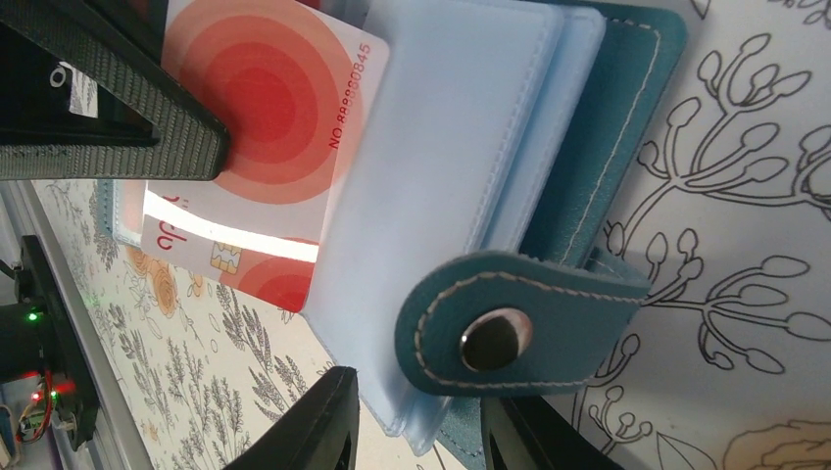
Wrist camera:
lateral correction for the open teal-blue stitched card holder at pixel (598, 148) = right
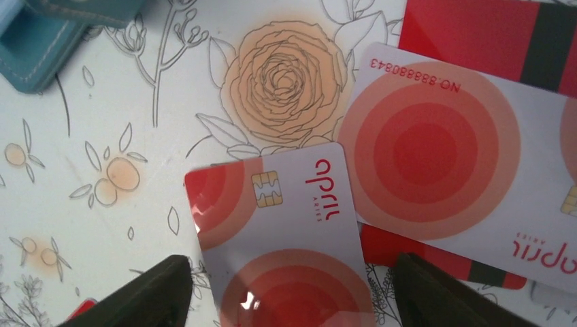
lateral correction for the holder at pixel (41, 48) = left
